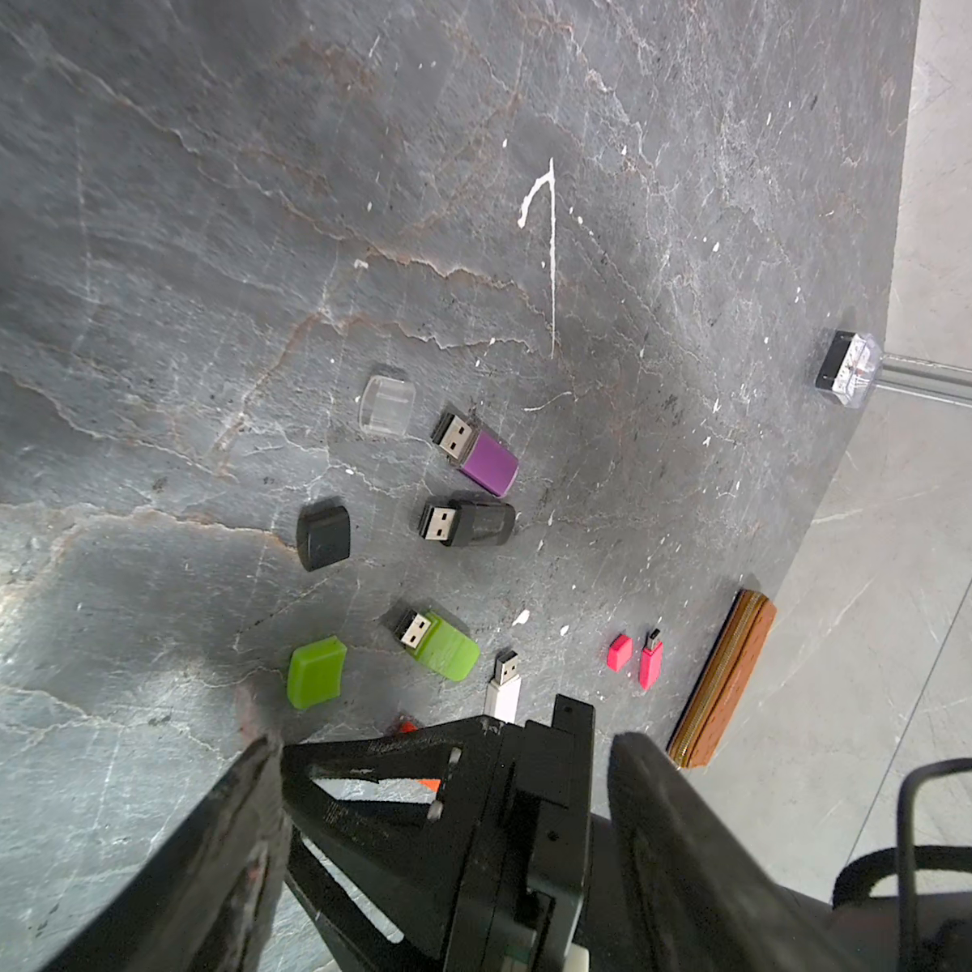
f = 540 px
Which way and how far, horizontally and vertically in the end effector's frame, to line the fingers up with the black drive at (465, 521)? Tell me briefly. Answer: You'd move 6 millimeters to the right and 24 millimeters down.
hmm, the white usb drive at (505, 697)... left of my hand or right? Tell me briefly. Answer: That's right.
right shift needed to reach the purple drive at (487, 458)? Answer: yes
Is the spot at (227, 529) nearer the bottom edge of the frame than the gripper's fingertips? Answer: No.
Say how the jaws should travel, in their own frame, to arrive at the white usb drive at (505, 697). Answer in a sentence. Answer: Shift 29 millimeters to the right, 138 millimeters down and 137 millimeters forward.
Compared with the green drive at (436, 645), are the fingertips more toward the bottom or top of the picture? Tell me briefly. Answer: The fingertips are nearer the bottom of the picture than the green drive at (436, 645).
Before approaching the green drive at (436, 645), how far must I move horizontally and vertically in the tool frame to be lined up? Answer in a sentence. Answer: Move the gripper 5 millimeters to the left and 72 millimeters down.
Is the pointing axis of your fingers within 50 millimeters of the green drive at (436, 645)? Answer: no
